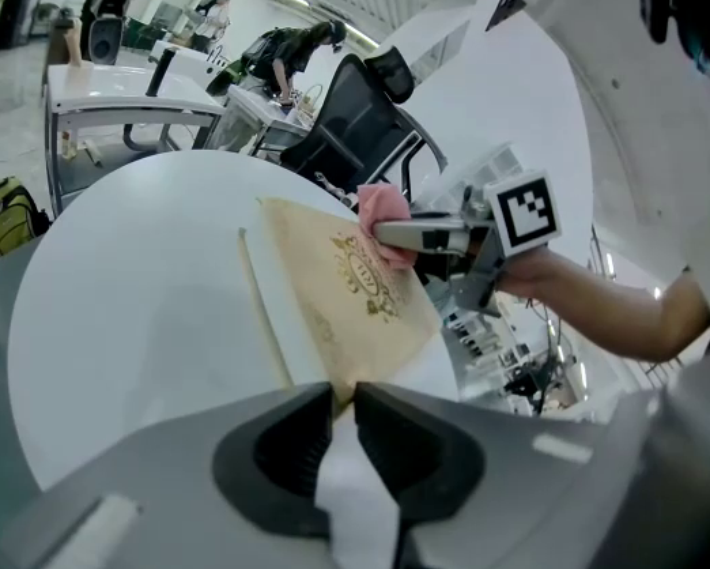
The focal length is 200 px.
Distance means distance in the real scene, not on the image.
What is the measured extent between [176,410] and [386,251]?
9.35 inches

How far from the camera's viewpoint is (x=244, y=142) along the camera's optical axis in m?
1.144

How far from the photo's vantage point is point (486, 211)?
0.174 meters

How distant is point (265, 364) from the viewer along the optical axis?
12.7 centimetres

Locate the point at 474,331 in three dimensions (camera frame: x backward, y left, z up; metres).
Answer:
(-3.134, -1.977, -0.776)

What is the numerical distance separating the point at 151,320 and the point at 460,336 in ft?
12.584

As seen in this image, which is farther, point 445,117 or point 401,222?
point 445,117

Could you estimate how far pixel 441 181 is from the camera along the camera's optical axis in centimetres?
226.4

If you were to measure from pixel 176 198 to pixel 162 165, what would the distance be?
4.6cm

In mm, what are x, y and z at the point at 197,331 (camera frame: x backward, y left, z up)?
(-103, 95, -29)

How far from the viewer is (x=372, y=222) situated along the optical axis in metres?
0.235

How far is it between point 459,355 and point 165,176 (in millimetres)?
3449

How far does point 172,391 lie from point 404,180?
151.9 cm

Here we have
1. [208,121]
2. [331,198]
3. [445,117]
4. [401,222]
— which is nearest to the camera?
[401,222]

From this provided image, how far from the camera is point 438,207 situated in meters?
2.418

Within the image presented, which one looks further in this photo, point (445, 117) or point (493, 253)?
point (445, 117)

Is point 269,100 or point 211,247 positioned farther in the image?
point 269,100

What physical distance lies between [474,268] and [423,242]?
2.31 inches

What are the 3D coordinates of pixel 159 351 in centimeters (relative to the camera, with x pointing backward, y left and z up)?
(-8.0, 10.4, -3.7)

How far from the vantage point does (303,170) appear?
72.6cm

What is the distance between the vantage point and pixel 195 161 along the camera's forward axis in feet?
0.520

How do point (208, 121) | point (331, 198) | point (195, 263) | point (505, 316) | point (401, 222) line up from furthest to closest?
point (505, 316)
point (208, 121)
point (331, 198)
point (401, 222)
point (195, 263)

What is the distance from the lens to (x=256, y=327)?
0.443 ft
